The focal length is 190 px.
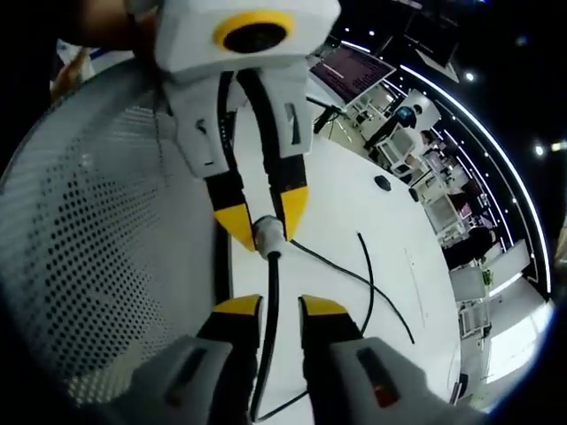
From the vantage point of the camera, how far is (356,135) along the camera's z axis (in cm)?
365.6

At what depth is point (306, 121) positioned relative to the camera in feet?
0.338

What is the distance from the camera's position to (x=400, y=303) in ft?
1.253

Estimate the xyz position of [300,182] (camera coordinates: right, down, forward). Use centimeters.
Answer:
(1.1, -2.1, 12.0)

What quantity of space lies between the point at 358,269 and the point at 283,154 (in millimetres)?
344

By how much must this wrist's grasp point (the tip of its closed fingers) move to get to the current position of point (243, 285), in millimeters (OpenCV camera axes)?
(-59, 36, 116)

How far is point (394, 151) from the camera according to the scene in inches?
83.18

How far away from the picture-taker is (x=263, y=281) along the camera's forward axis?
0.854 ft

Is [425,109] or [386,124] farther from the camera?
[425,109]

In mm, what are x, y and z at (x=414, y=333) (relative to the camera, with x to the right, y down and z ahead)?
(369, 334, 348)

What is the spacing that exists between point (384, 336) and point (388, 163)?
248.3cm

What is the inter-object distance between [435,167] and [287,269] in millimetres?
3661

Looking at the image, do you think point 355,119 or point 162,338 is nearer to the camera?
point 162,338

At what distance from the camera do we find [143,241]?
0.201 metres

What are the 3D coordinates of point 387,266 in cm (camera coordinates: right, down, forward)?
(27.8, 13.9, 42.9)

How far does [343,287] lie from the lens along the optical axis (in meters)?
0.323

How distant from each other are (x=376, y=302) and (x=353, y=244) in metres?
0.145

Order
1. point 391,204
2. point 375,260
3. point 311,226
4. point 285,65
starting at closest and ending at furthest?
point 285,65 → point 311,226 → point 375,260 → point 391,204

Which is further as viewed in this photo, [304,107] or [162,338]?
[162,338]

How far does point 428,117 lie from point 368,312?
5989 mm

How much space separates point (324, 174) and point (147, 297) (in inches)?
19.12

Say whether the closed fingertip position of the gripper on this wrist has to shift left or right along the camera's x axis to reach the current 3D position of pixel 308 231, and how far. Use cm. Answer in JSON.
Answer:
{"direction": "right", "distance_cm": 4.5}

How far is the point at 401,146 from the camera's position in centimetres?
200.2

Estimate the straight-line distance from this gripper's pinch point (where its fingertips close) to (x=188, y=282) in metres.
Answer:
0.154

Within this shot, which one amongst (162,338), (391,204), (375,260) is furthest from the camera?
(391,204)

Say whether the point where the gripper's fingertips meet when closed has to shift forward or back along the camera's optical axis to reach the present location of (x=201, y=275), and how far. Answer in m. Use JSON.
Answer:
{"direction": "forward", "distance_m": 0.099}

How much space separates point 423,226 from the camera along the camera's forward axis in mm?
777
